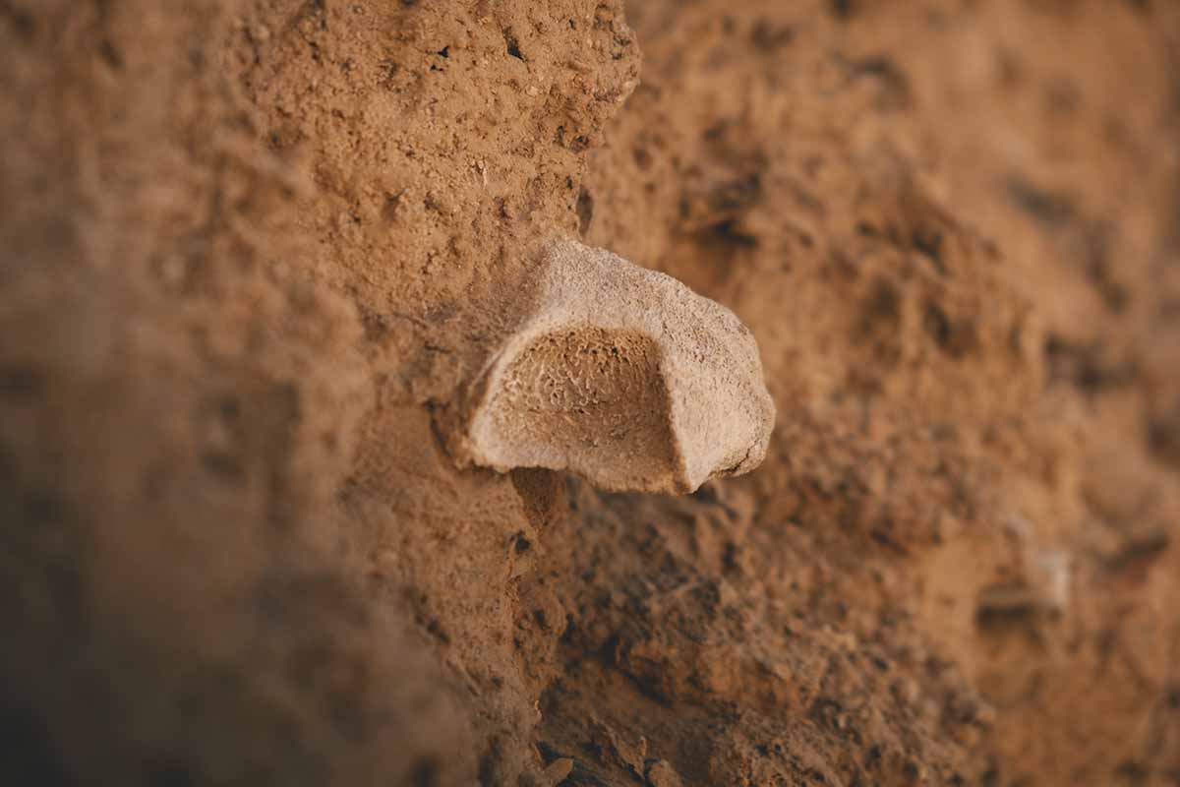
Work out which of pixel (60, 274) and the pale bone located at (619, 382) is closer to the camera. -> pixel (60, 274)
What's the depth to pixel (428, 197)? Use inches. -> 9.8
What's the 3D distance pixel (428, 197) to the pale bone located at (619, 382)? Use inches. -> 1.7
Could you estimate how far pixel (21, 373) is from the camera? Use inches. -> 7.3
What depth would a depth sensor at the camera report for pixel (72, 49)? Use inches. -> 7.9
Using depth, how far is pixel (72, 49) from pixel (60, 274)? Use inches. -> 1.2
